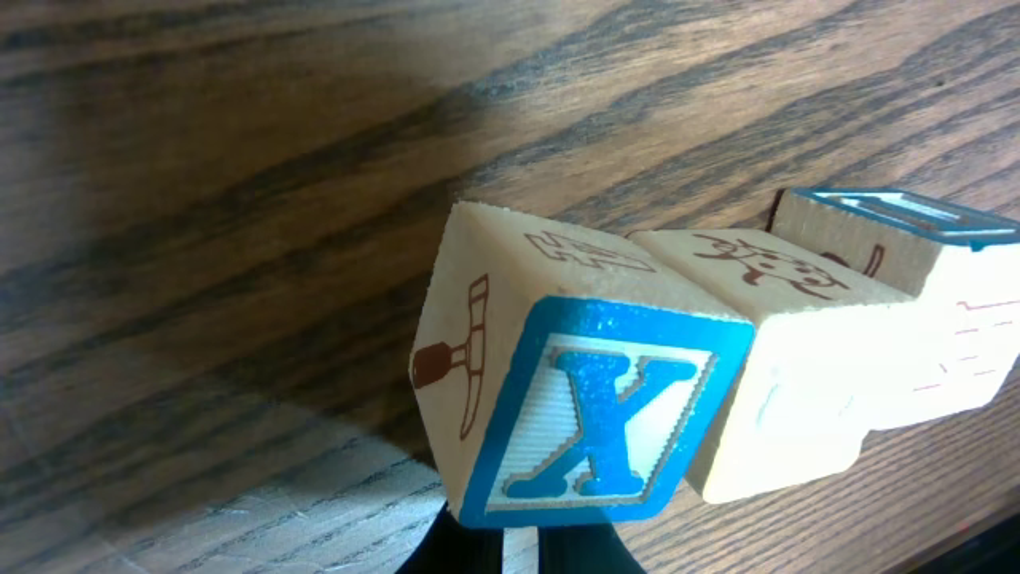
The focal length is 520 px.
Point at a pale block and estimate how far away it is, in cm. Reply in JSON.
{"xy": [579, 356], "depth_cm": 5.2}
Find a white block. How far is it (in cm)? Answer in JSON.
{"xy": [834, 319], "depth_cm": 6.3}
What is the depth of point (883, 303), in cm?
6.6
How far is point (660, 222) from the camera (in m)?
0.086
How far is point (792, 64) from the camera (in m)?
0.081
